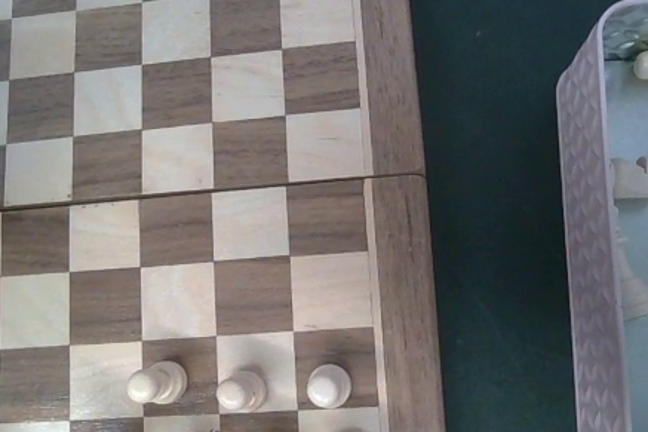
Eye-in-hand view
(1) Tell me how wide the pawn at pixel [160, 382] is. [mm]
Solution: 15mm
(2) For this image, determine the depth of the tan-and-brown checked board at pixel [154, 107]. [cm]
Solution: 24.3cm
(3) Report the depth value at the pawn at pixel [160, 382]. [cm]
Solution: 20.6cm
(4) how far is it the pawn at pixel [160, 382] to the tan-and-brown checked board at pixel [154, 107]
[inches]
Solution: 4.5in
